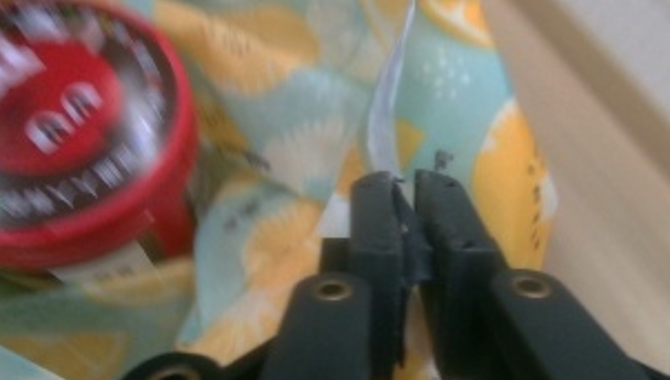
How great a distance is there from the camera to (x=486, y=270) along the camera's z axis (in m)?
0.075

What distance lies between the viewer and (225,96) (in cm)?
13.6

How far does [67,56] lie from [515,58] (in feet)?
0.663

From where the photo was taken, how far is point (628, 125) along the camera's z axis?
0.234 m

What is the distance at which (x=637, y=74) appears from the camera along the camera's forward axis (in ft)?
0.608

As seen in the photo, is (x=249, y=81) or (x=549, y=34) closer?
(x=249, y=81)

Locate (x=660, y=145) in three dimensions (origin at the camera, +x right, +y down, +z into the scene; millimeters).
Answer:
(162, -22, 232)

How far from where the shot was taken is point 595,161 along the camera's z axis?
8.74 inches

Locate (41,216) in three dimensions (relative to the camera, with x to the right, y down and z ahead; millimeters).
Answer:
(-58, 5, 98)

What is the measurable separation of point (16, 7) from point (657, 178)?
0.257 metres

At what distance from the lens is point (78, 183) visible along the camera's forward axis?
0.100m

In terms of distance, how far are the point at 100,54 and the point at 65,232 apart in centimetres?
4.2

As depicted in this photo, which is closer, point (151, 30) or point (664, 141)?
point (151, 30)

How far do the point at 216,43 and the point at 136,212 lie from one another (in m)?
0.054

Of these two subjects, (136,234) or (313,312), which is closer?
(313,312)

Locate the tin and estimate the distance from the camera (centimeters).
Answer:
(32, 123), 10.3 centimeters

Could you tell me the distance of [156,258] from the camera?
4.27 inches

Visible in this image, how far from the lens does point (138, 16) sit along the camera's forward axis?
0.122 metres
